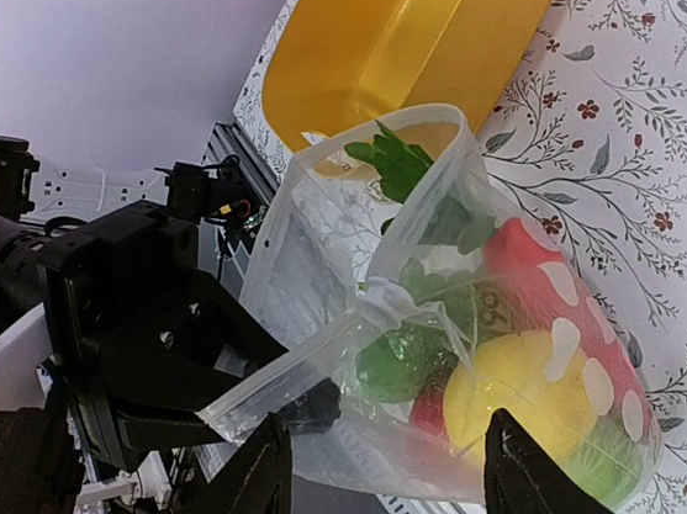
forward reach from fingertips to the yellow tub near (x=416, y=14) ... 423 millimeters
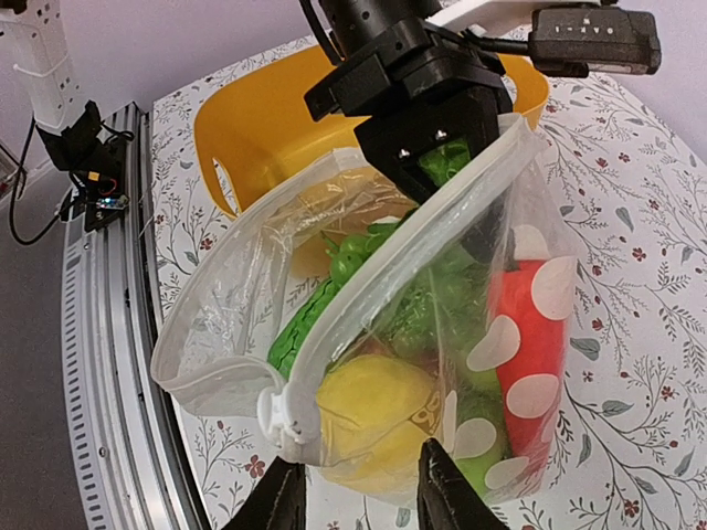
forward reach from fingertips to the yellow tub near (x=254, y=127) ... 354 millimeters
